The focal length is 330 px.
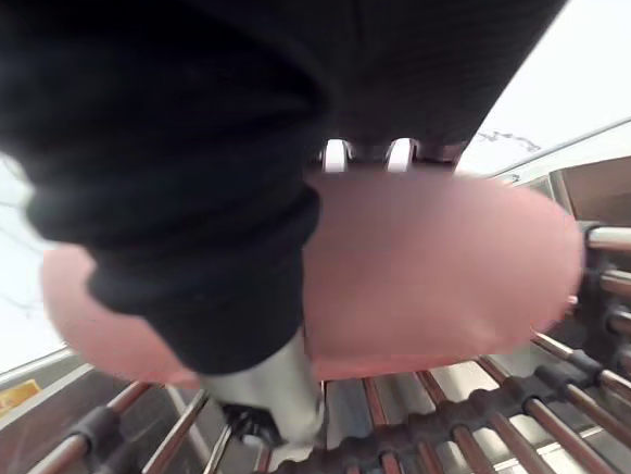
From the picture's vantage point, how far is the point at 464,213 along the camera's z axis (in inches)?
3.72

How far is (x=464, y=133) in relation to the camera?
0.262 feet

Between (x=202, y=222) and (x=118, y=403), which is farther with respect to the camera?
(x=118, y=403)

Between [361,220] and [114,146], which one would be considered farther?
[361,220]

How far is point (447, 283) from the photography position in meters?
0.097

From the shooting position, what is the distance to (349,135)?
0.082 meters

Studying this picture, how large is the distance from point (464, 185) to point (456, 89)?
38 millimetres

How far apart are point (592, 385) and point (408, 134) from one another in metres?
0.101

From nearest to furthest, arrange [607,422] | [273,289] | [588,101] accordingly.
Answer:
1. [273,289]
2. [607,422]
3. [588,101]

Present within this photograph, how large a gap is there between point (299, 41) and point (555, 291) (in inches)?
4.02

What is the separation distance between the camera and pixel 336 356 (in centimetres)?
9.9

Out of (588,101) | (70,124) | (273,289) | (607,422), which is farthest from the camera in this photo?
(588,101)

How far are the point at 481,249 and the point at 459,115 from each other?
0.135 ft

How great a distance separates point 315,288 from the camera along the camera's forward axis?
9.3cm

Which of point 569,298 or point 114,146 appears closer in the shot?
point 114,146

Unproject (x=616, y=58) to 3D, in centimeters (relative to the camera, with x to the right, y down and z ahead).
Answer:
(34.3, -20.4, 37.7)

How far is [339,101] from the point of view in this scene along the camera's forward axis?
0.207 feet

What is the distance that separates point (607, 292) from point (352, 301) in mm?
80

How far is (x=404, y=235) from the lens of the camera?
9.4 cm

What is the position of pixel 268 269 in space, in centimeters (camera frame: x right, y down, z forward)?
(-0.9, 0.7, 6.5)

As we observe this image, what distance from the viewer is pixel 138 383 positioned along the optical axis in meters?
0.115

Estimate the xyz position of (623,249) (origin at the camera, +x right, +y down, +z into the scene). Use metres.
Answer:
(0.087, 0.004, 0.093)

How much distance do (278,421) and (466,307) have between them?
0.064 meters
